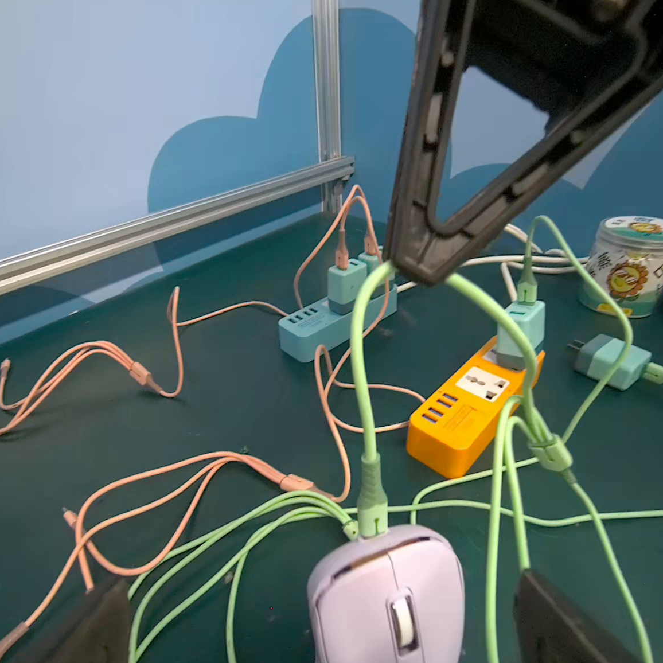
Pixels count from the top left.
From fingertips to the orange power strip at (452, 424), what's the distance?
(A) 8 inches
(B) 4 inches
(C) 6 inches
A
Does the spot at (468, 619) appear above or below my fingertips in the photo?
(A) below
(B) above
A
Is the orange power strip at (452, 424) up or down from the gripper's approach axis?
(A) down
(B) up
A
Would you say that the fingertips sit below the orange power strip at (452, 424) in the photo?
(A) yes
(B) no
A
